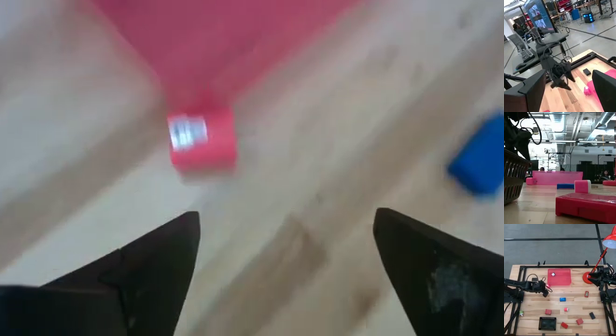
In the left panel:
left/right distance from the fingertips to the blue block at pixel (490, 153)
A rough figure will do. 16 centimetres to the right
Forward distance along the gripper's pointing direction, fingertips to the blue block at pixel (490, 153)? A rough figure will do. 12 centimetres
